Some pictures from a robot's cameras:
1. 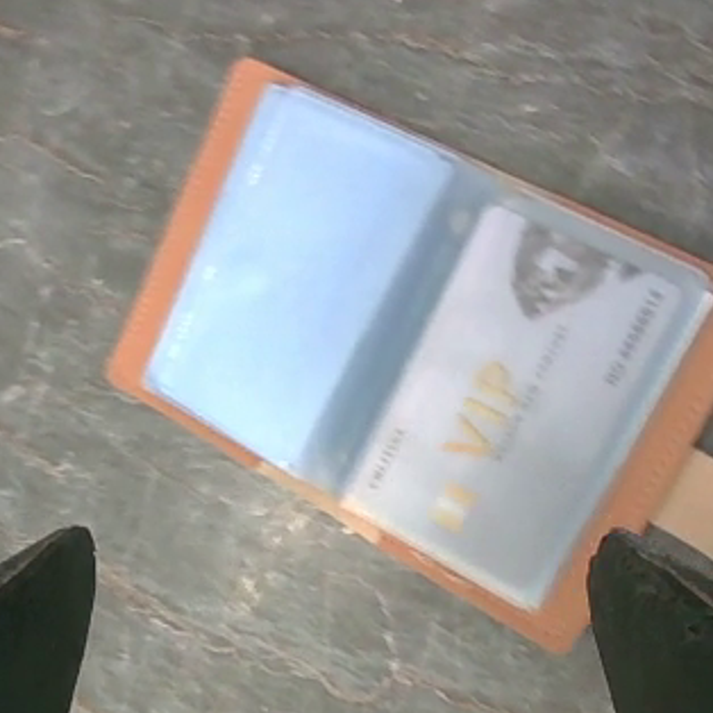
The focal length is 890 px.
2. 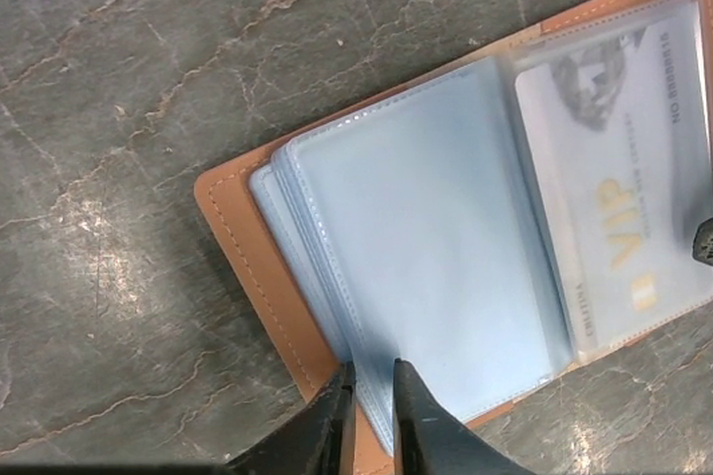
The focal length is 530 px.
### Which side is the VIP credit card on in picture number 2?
right

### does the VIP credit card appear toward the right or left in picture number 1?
right

